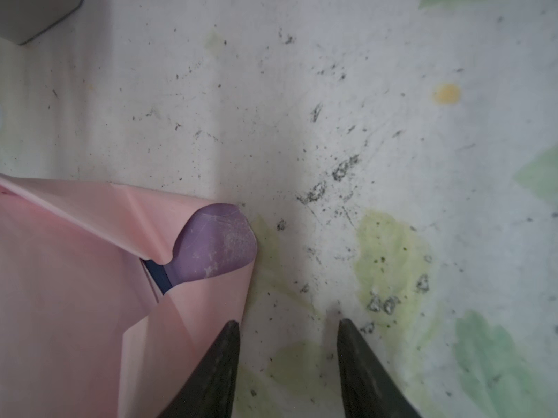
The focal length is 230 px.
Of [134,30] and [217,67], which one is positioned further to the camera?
[134,30]

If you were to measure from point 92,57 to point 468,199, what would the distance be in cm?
24.4

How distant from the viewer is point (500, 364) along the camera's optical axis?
80mm

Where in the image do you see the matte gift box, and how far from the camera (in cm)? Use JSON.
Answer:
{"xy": [158, 277], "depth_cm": 13.8}

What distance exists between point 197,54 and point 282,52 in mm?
53

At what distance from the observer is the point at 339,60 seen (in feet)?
0.32

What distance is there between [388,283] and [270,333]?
0.209 ft

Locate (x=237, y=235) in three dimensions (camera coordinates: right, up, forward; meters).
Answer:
(-0.021, -0.012, 0.120)

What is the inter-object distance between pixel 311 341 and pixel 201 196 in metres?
0.09

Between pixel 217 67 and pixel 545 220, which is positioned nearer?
pixel 545 220

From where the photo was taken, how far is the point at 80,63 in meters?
0.18

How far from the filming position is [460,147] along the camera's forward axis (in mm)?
80

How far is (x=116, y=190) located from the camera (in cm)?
15.0

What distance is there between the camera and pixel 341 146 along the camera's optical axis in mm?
99

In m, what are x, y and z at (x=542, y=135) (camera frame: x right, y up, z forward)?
(0.084, 0.022, 0.070)

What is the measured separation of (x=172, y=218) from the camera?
0.428ft

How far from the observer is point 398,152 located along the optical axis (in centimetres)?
8.9

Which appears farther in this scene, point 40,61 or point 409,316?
point 40,61
